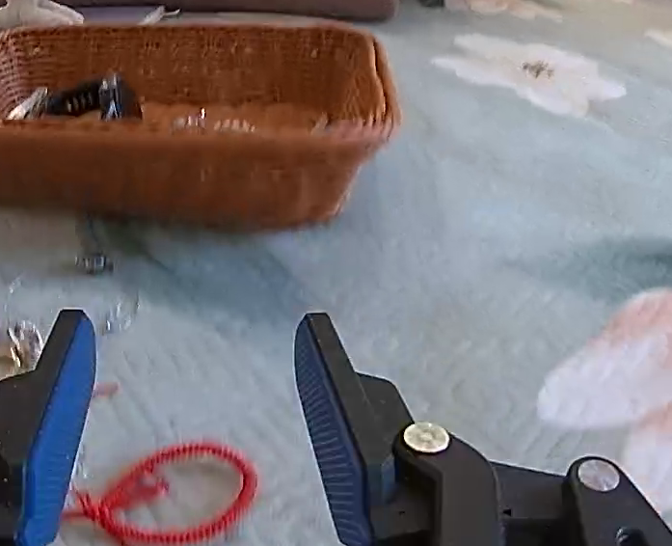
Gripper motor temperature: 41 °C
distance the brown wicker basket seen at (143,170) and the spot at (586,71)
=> Approximately 47.7 centimeters.
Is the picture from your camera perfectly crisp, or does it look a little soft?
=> It looks a little soft, with some blur in the details.
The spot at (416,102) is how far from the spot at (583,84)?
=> Approximately 19.7 centimeters.
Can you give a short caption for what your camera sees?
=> Gripper reaching over jewellery near a basket
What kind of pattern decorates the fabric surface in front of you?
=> It has large flowers in white and pinkish tones on a pale blue-green background.
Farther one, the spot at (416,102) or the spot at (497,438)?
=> The spot at (416,102).
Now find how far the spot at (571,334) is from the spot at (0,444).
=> Approximately 24.0 centimeters.
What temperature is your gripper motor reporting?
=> 41 °C
